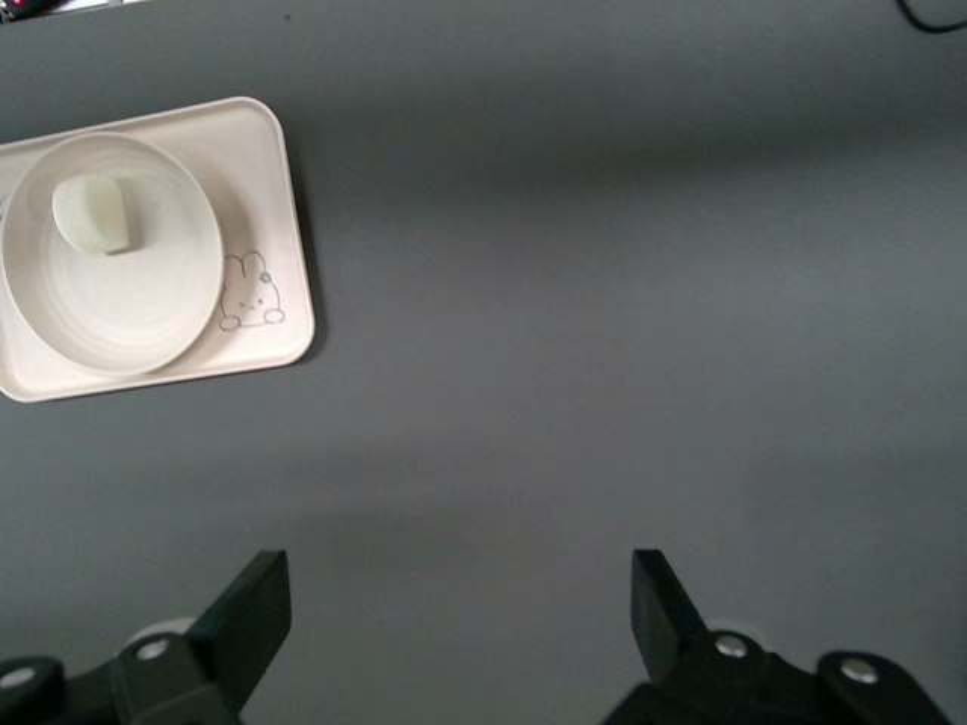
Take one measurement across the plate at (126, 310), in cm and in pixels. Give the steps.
Real size ≈ 19.7 cm
Edges: (29, 170), (195, 336)
Size in pixels = √((195 − 29)² + (336 − 170)²) = 235 px
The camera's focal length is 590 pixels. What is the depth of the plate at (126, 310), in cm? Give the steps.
Distance = focal length × real size / size in pixels = 590 × 19.7 / 235 = 49.5 cm
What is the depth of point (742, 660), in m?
0.100
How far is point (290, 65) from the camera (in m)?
0.477
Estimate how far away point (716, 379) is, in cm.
46.6
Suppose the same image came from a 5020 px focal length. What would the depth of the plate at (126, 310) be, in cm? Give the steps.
Distance = focal length × real size / size in pixels = 5020 × 19.7 / 235 = 420.8 cm
